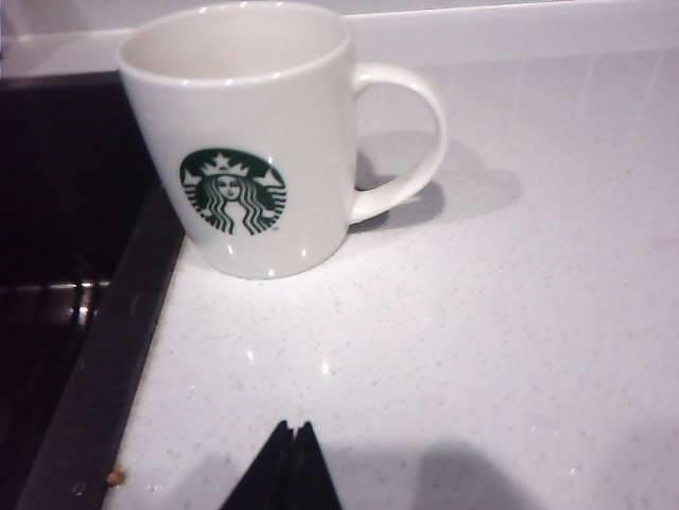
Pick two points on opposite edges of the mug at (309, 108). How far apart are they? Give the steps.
Physical span: about 10.2 cm
Edge pixels: (160, 176), (402, 67)
Span in the image = sqrt((402 - 160)^2 + (176 - 67)^2) = 265 px
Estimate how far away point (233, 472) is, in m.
0.148
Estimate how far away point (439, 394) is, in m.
0.166
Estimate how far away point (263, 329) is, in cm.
19.0
